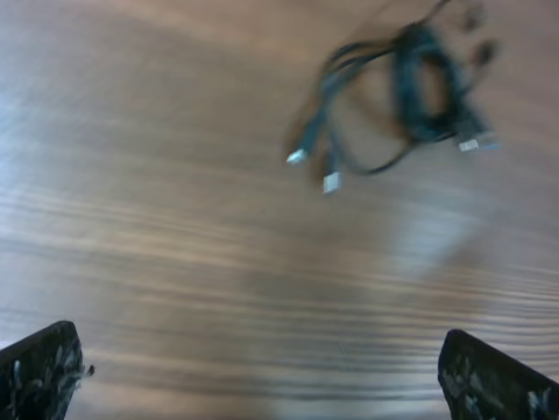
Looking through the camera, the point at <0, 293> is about 20.7 cm away.
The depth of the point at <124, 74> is 23.4 cm.
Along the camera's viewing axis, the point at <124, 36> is 23.4 cm out.
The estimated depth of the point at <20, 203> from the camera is 21.1 cm.
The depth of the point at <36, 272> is 21.5 cm.
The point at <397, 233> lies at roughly 31.3 cm from the camera.
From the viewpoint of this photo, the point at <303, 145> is 27.7 cm away.
